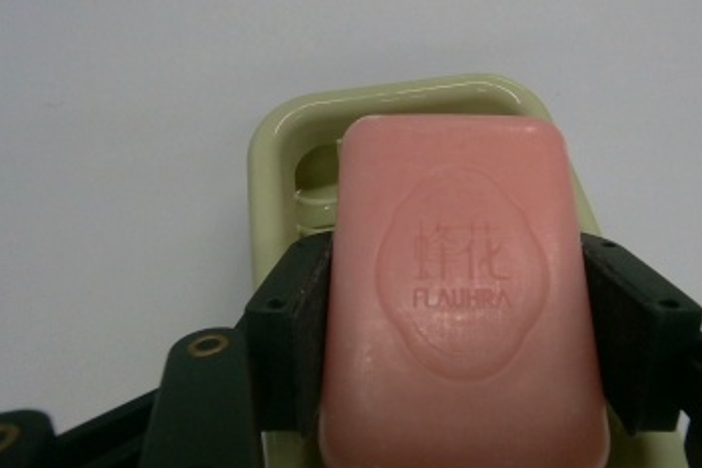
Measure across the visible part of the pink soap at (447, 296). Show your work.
Real span ~ 4.7 cm
Endpoints: (332, 296), (585, 296)
Span in the image = 585 - 332 = 253 px
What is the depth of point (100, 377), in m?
0.120
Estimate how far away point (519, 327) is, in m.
0.075
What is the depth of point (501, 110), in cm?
12.8
